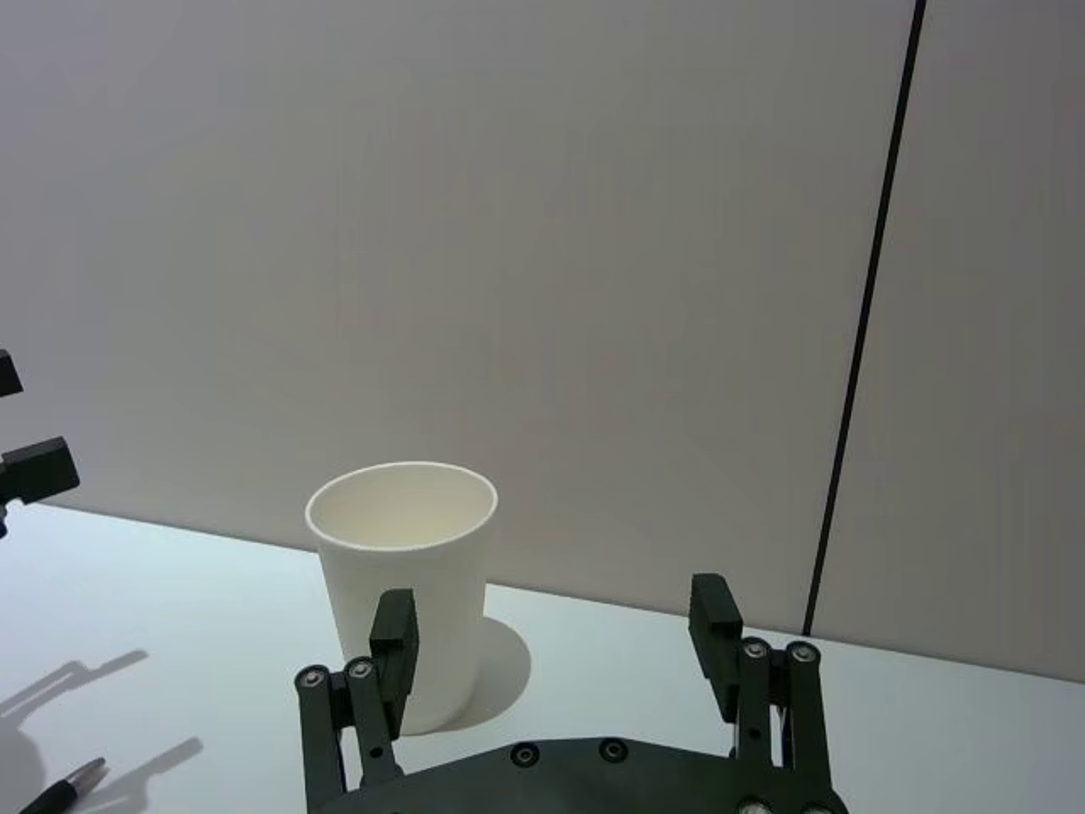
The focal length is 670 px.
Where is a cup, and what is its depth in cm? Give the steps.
Pixel: (409, 524)
Edges: (389, 463), (457, 712)
Apparent size = sqrt((457 - 389)^2 + (712 - 463)^2) = 258 px
Physical size: about 13.3 cm
Depth = focal length * physical size / apparent size = 670 * 13.3 / 258 = 34.5 cm
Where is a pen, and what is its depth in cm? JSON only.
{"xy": [80, 787], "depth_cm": 29.6}
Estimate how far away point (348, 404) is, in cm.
43.2
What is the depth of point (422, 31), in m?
0.34
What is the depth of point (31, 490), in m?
0.23
